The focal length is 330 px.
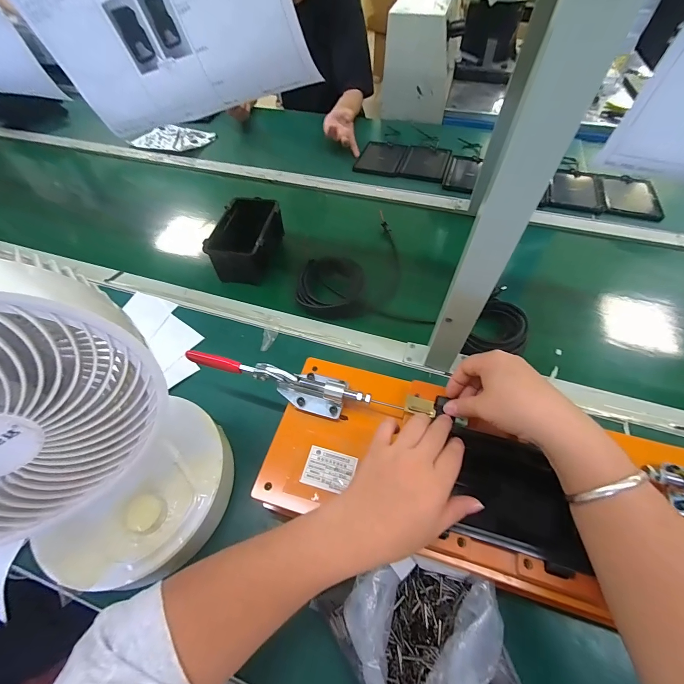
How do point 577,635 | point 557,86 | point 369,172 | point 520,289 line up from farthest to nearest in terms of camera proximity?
1. point 520,289
2. point 369,172
3. point 577,635
4. point 557,86

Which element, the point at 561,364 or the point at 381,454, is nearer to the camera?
the point at 381,454

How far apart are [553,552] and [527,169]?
1.159 feet

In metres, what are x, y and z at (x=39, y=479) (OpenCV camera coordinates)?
(-0.241, 0.109, 0.263)

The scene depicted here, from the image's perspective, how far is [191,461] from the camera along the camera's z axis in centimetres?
38.5

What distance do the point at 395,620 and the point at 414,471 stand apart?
0.169m

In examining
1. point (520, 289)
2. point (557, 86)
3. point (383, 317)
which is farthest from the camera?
point (520, 289)

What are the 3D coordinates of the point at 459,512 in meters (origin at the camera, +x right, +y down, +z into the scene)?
(0.103, 0.149, 0.290)

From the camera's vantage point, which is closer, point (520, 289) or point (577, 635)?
point (577, 635)

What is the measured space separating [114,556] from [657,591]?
0.459 meters

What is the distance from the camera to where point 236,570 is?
271mm

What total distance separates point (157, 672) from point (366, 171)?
0.965m

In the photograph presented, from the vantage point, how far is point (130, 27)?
31.5 centimetres

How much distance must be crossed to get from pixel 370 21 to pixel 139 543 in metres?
1.542

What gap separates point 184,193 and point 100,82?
1818 millimetres

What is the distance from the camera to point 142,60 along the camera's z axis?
0.334 meters

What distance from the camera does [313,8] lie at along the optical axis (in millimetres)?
1014

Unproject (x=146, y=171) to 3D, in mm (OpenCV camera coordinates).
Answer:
(-1074, -935, 1817)

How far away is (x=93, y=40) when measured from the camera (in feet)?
1.110

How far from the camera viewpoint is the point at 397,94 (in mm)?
1019

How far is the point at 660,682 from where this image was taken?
219 millimetres

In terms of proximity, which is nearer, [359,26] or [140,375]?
[140,375]

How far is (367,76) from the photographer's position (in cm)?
108.8
